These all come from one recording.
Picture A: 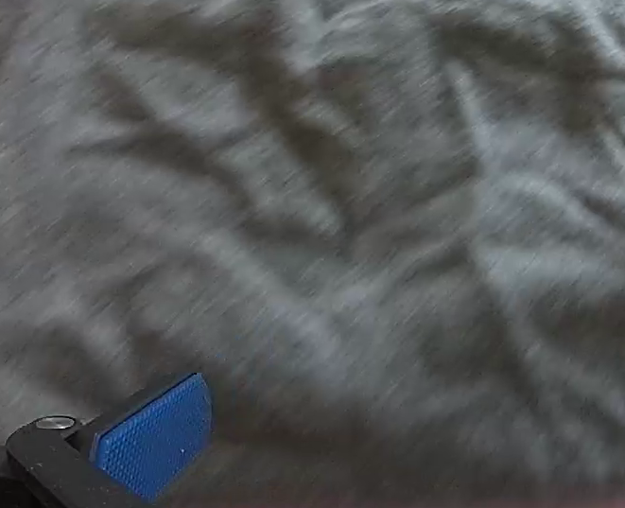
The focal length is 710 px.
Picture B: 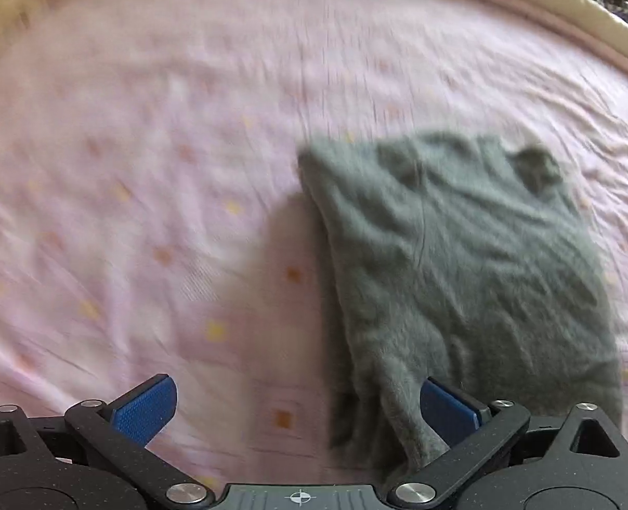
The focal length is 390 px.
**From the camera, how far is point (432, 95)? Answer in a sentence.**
As far as I can tell, point (432, 95) is 359 millimetres from the camera.

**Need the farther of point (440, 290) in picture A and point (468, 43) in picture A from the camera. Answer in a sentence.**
Ranking point (440, 290) in picture A and point (468, 43) in picture A by depth, the farther comes out as point (468, 43) in picture A.

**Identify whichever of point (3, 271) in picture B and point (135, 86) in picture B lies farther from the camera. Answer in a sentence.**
As for point (3, 271) in picture B and point (135, 86) in picture B, the farther away is point (135, 86) in picture B.

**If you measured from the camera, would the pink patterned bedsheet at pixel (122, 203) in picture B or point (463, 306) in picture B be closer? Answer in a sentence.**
Of the pink patterned bedsheet at pixel (122, 203) in picture B and point (463, 306) in picture B, the one in front from the camera's view is point (463, 306) in picture B.

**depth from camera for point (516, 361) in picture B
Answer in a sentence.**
The camera is separated from point (516, 361) in picture B by 207 millimetres.

